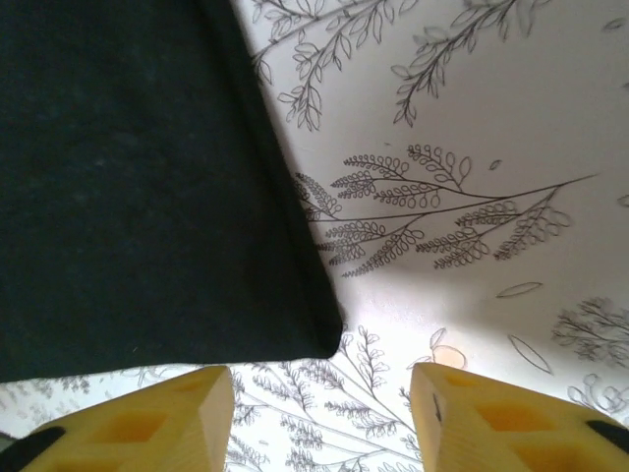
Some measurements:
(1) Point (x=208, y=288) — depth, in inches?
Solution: 5.4 in.
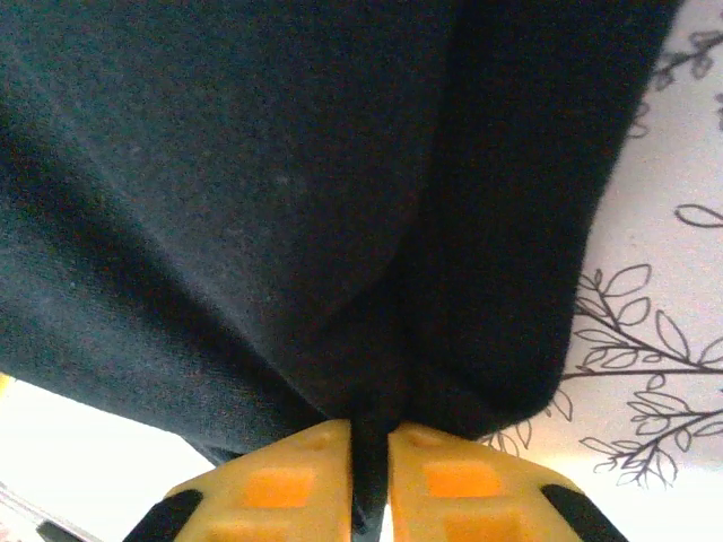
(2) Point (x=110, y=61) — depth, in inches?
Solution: 2.5 in.
